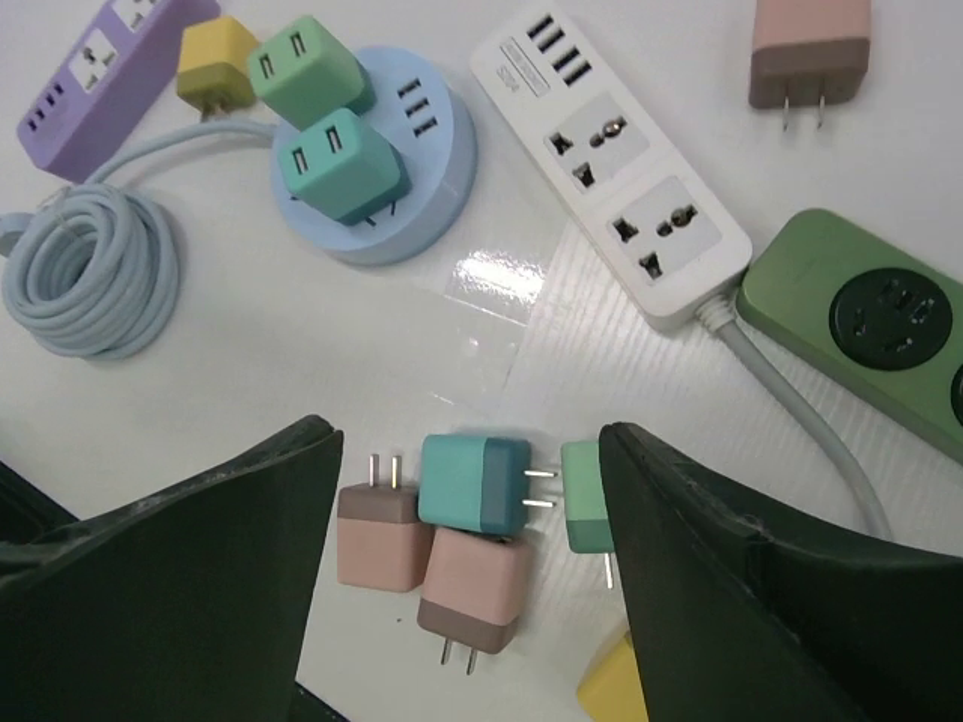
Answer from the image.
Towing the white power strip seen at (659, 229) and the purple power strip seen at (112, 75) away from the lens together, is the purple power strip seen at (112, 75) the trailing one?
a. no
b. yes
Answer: a. no
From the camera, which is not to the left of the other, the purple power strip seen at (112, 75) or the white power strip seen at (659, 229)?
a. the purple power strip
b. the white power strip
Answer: b. the white power strip
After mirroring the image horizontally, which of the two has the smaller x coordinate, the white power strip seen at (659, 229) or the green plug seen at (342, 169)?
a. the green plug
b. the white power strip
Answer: b. the white power strip
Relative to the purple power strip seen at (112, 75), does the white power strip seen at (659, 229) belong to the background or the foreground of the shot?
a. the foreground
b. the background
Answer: a. the foreground
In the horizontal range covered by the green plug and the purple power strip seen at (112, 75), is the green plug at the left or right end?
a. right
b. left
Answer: a. right
